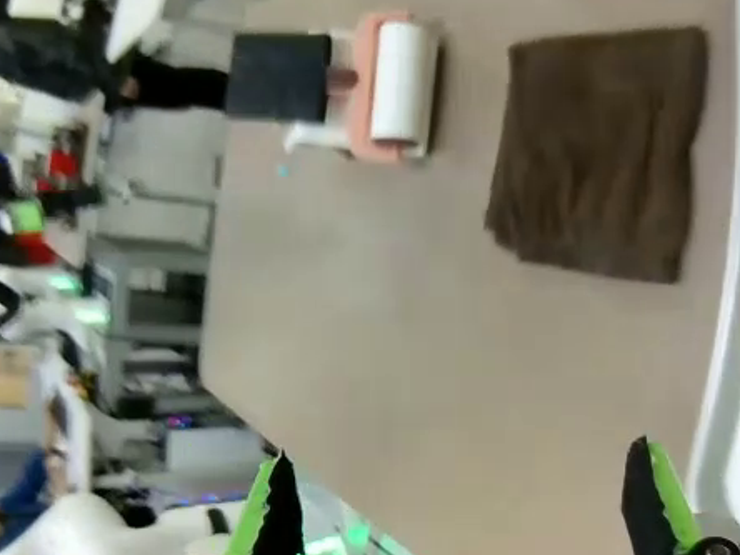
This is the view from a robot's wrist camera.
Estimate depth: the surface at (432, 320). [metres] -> About 0.500 m.
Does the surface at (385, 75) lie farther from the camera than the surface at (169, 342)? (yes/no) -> no
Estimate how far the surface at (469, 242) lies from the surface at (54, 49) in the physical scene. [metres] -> Close to 1.955 m.
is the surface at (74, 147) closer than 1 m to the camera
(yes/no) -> no
